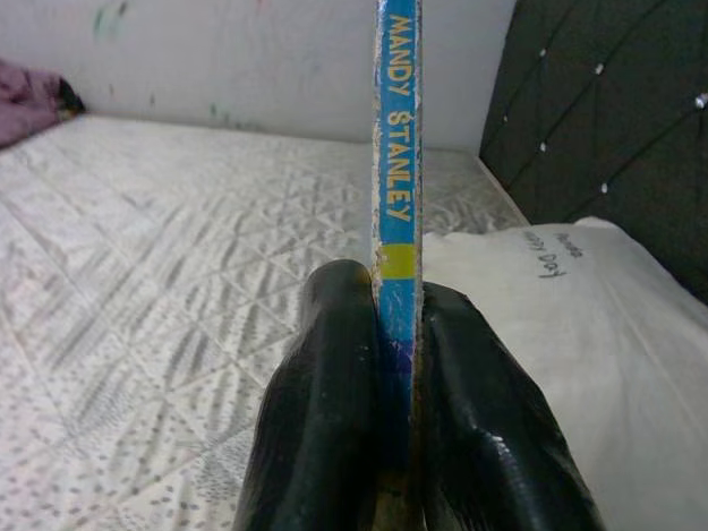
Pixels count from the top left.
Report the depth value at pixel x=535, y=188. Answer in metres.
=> 1.049 metres or so.
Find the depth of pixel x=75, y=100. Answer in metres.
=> 1.367 metres or so.
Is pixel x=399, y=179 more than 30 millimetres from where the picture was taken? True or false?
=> true
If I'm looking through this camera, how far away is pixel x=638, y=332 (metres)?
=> Around 0.469 metres.
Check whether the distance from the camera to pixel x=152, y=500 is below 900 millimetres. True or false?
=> true
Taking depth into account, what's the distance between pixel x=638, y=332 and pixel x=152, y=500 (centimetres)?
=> About 51.5 centimetres, straight-line.
